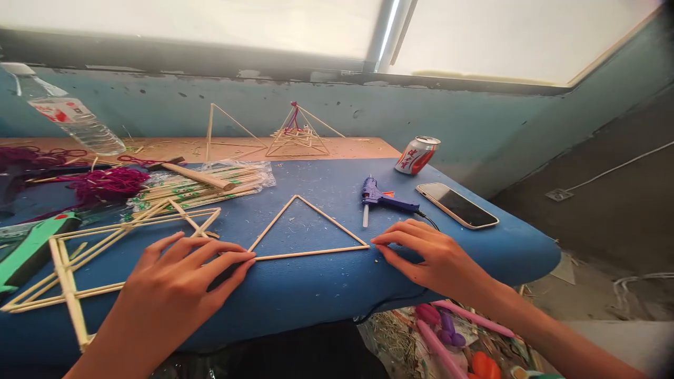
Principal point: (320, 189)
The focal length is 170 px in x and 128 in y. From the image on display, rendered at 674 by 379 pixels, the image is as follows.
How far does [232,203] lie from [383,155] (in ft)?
1.56

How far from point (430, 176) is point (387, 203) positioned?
0.23m

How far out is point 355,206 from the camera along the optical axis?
329mm

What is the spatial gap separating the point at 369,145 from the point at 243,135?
0.47 meters

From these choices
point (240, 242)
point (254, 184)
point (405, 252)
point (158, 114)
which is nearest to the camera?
point (405, 252)

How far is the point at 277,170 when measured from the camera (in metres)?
0.42

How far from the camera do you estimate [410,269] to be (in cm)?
19.6

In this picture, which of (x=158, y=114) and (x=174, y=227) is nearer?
(x=174, y=227)

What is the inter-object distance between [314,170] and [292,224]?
0.676 feet

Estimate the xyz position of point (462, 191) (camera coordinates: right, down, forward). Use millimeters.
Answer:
(347, 6, 407)

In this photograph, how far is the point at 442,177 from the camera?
45.1 centimetres

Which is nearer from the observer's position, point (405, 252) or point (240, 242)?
point (405, 252)

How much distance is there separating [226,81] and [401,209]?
0.65 meters

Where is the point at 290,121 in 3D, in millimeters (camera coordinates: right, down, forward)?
(-81, -250, 461)

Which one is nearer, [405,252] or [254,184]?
[405,252]

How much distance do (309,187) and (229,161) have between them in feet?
0.64

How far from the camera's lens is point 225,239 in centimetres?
25.2

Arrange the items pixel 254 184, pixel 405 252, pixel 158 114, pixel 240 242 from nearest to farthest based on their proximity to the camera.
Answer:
pixel 405 252 → pixel 240 242 → pixel 254 184 → pixel 158 114

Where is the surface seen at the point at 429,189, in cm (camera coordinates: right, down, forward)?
(24.7, -0.1, 37.6)

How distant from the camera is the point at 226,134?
2.005 feet

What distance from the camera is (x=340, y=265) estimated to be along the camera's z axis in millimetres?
225

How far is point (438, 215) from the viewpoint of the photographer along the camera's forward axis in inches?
12.75

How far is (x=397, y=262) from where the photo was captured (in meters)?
0.21
